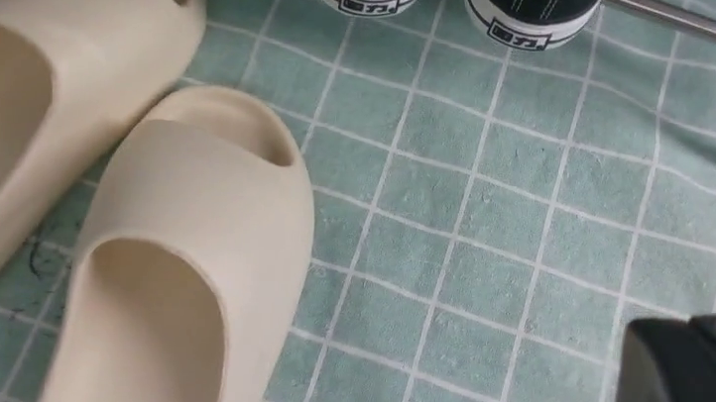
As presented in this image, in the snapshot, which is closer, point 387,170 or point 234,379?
point 234,379

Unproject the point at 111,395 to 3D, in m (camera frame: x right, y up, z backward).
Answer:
(-0.120, -0.095, -0.435)

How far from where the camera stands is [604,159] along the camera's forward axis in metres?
0.524

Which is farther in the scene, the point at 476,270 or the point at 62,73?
the point at 476,270

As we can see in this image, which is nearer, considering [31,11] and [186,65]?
[31,11]

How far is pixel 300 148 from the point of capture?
1.673 ft

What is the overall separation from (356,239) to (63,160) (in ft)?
0.529

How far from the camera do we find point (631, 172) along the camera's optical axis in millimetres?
523

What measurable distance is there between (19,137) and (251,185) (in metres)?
0.151

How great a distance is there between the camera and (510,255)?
50.0 centimetres

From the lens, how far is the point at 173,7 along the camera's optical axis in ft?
1.613

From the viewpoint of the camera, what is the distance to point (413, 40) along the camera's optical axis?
54.0 cm

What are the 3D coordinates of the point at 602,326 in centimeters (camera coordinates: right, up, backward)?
(13.0, -6.7, -49.2)

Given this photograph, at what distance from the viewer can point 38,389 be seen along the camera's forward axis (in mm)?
453

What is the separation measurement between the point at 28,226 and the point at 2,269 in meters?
0.031

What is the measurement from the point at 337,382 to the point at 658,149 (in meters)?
0.230

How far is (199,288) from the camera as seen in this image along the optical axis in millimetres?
457

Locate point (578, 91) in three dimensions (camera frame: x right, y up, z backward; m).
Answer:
(0.130, 0.065, -0.537)

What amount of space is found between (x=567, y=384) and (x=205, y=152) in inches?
8.75

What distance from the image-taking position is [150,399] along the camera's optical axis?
0.440 metres

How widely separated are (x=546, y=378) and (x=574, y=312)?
40mm
